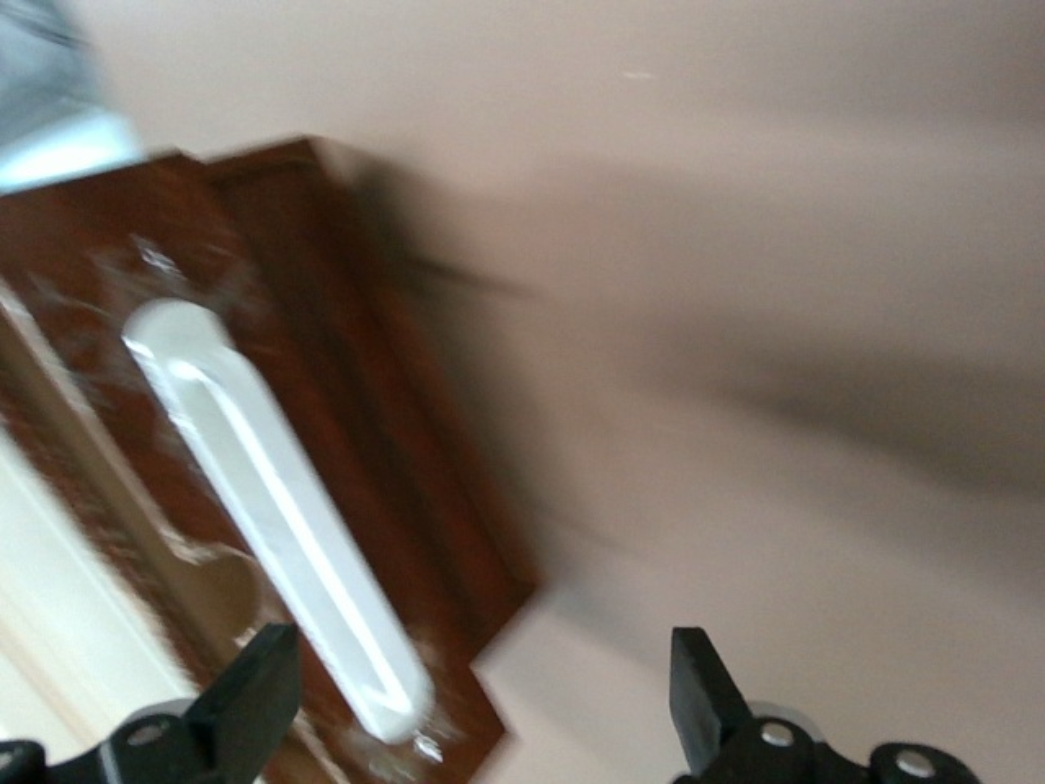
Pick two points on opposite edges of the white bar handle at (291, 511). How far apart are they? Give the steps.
Real span ≈ 4.6 cm
Edges: (247, 539), (325, 491)
Span in the image = √((325 - 247)² + (539 - 491)²) = 92 px
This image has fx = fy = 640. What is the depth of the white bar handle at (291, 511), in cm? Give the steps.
Distance = focal length · real span / span in the image = 640 · 4.6 / 92 = 32.0 cm
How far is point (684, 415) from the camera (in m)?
0.323
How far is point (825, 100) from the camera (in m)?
0.214
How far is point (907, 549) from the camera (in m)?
0.281
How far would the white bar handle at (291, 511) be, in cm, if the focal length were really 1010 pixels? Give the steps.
Distance = focal length · real span / span in the image = 1010 · 4.6 / 92 = 50.5 cm
